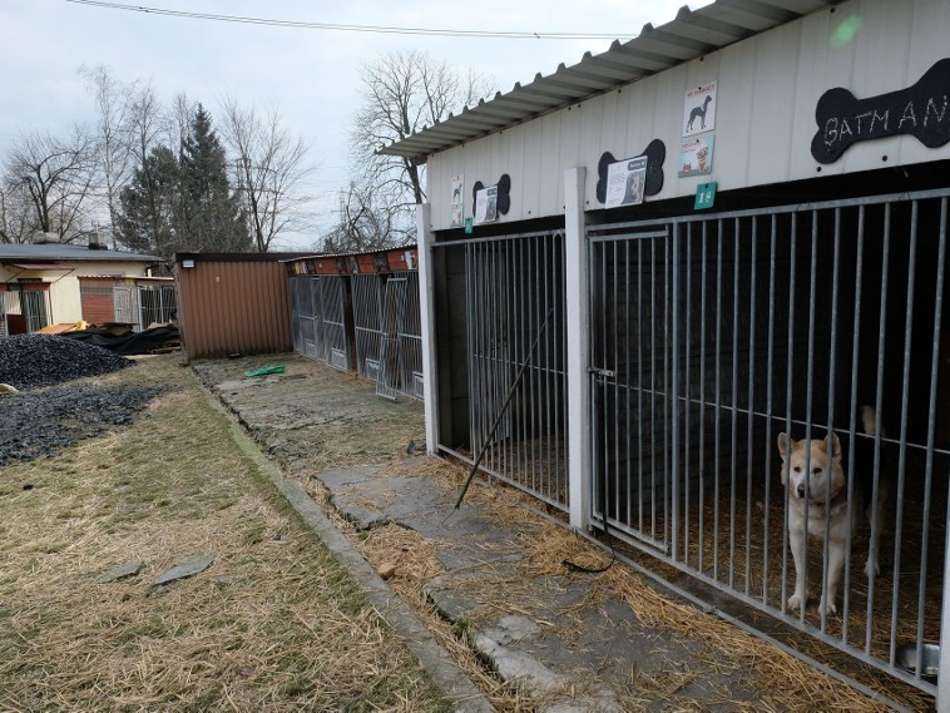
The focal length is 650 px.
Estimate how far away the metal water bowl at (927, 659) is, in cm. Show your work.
Edges: (895, 659), (940, 659)
Real span ≈ 19.0 cm
Span in pixels = 940 − 895 = 45 px
Distance = focal length × real span / span in pixels = 650 × 19.0 / 45 = 274.4 cm
